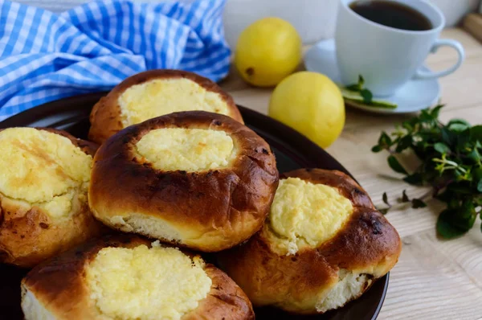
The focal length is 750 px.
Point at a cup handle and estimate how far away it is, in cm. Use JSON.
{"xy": [449, 70], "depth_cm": 66.1}
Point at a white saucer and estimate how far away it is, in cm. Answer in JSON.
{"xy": [402, 96], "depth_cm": 67.0}
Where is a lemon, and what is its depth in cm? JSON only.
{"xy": [309, 106], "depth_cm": 57.5}
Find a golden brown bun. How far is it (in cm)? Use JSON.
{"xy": [184, 191], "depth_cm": 42.8}
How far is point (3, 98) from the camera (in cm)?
55.8
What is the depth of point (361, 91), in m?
0.643
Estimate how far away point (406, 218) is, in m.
0.567
